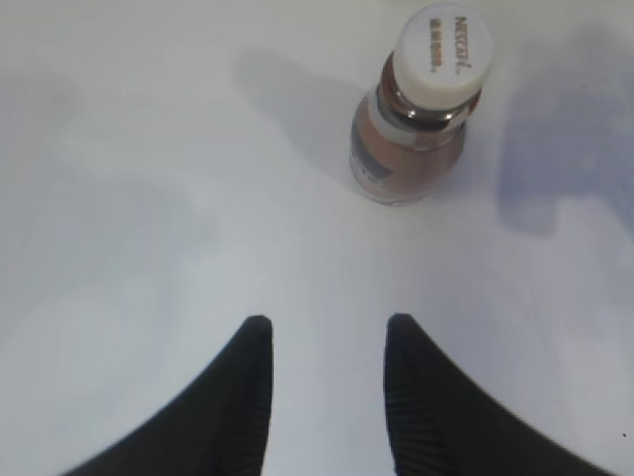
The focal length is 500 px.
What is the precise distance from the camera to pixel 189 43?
1.120ft

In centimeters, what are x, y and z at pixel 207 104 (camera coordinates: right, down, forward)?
(-7.3, -8.9, 33.7)

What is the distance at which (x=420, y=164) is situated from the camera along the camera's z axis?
0.758 ft

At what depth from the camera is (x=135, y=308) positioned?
1.071 ft

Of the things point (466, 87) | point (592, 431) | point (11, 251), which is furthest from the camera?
point (11, 251)

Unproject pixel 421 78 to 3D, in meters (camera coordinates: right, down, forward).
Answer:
(0.034, -0.052, 0.164)

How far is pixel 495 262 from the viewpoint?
318 mm

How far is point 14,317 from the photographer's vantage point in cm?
33.0

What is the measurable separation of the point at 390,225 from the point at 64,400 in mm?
232

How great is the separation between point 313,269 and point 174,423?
248 millimetres

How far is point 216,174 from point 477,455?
28.7cm

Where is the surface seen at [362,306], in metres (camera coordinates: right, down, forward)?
(0.029, 0.043, 0.319)

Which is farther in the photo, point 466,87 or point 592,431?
point 592,431

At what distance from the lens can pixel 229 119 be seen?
0.335 m

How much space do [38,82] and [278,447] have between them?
0.939 feet

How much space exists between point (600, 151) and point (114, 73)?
0.322 metres

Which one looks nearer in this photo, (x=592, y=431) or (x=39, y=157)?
(x=592, y=431)

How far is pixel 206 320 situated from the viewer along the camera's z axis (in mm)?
324

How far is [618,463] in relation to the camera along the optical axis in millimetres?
304

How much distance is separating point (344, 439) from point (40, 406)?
7.48 inches

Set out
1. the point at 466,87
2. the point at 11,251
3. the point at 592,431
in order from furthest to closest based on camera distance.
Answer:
the point at 11,251, the point at 592,431, the point at 466,87

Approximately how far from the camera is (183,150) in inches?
13.17
